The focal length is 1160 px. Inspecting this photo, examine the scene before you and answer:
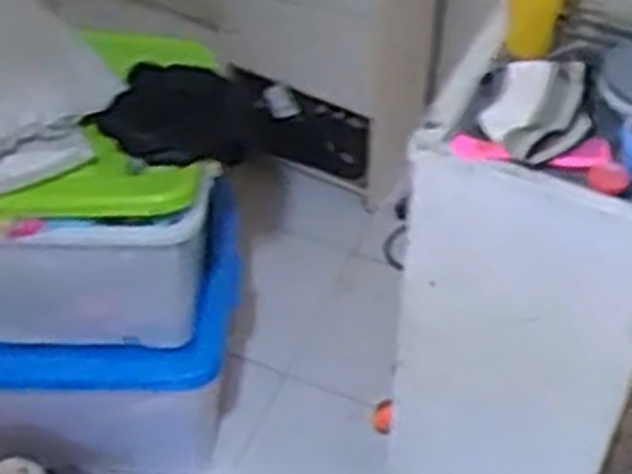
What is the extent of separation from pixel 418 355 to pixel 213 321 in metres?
0.379

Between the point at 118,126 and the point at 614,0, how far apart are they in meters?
0.745

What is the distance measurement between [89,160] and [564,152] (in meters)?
0.702

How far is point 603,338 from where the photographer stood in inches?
60.90

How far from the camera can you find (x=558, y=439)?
1746mm

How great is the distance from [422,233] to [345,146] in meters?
1.109

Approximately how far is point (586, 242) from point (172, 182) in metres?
0.659

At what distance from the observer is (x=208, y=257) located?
6.018 feet

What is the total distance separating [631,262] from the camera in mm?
1396

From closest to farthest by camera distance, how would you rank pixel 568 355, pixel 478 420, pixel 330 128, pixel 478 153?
1. pixel 478 153
2. pixel 568 355
3. pixel 478 420
4. pixel 330 128

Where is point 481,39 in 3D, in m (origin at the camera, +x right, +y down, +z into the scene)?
(0.216, -0.256, 1.505)

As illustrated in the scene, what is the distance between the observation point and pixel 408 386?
1877mm

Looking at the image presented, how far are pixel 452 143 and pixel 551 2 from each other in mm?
270

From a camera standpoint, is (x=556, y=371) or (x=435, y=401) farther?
(x=435, y=401)

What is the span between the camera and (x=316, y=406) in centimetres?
244.2

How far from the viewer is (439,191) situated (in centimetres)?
144.2

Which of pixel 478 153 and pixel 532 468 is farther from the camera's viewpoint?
pixel 532 468

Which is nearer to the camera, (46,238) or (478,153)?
(478,153)

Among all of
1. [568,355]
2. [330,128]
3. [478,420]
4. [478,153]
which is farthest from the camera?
[330,128]

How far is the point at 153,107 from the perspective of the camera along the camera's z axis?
1.777 metres

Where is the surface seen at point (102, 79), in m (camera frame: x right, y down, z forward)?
(-0.312, -0.231, 1.730)

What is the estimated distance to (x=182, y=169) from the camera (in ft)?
5.793

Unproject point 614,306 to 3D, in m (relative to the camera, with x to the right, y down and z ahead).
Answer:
(0.385, 0.090, 1.474)
